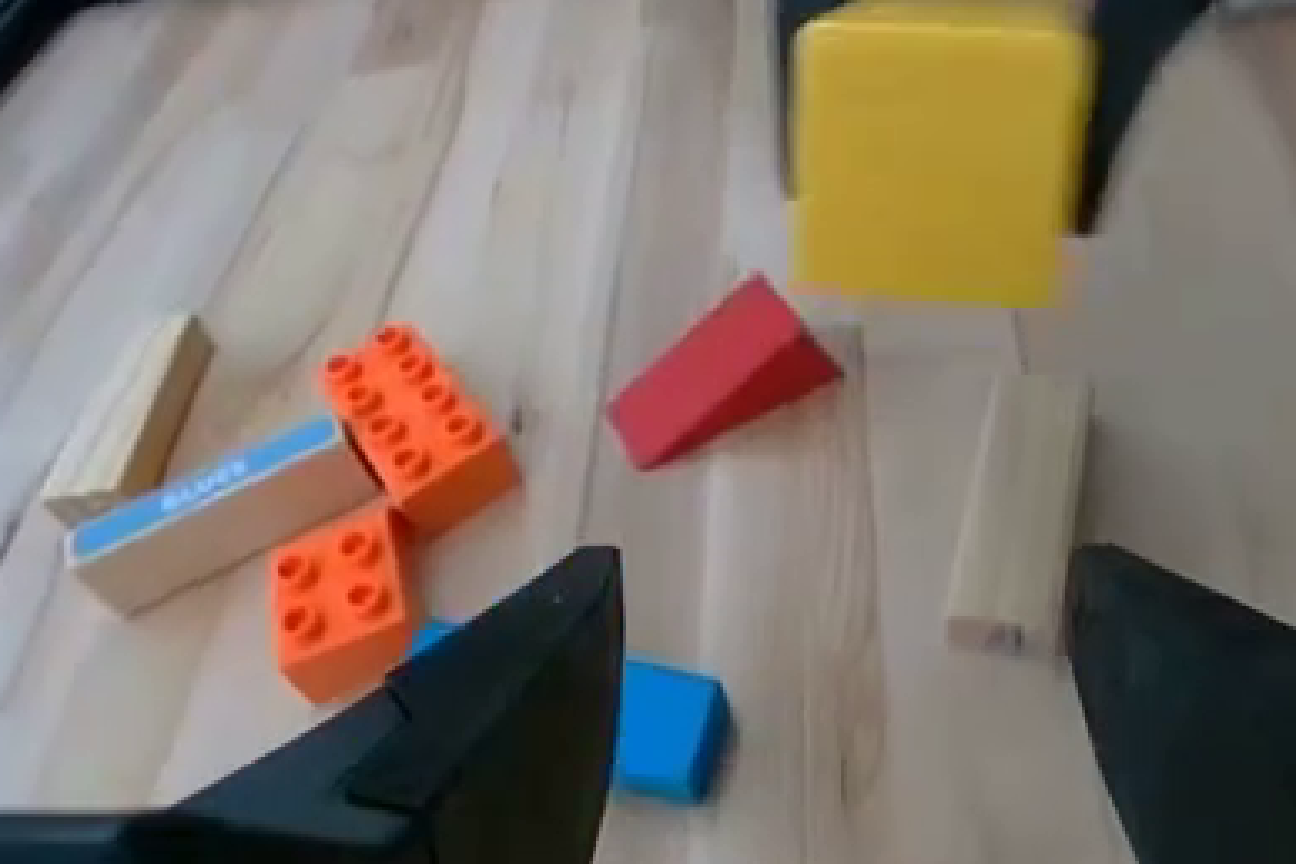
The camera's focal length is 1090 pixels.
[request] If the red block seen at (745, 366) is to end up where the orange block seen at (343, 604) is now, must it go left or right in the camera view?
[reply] Left.
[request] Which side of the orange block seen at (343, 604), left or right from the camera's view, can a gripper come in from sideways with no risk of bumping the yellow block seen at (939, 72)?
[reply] Left.
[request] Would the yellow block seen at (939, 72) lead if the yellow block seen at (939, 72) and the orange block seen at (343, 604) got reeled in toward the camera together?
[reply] Yes.
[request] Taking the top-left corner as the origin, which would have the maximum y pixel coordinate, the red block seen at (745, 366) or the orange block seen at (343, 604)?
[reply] The orange block.
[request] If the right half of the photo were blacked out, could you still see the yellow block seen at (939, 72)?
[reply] No.
